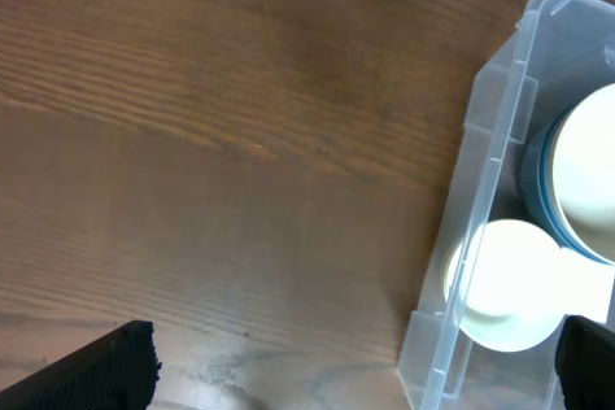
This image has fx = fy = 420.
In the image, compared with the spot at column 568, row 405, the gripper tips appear higher.
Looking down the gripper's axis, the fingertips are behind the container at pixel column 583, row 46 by 0.336 metres.
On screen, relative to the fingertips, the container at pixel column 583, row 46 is higher.
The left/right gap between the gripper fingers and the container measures 0.219 metres right.
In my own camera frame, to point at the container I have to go up.
